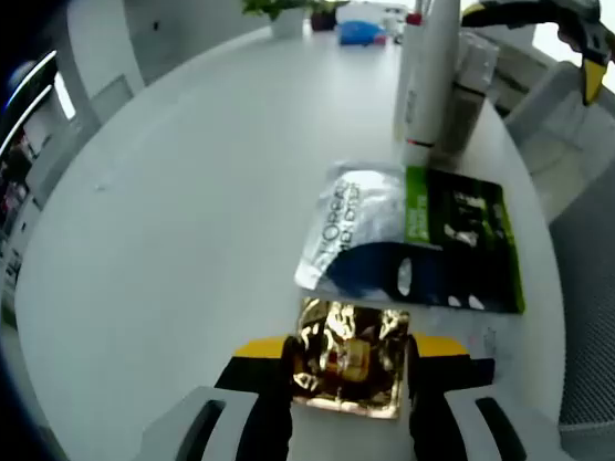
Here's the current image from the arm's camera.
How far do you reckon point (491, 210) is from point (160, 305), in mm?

272

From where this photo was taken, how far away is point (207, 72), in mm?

511

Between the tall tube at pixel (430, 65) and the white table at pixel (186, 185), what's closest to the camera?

tall tube

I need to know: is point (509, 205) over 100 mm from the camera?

Yep.

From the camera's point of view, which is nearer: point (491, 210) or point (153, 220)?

point (491, 210)

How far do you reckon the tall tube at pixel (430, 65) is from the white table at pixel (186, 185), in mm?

235

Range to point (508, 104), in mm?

1203

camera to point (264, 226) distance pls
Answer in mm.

172

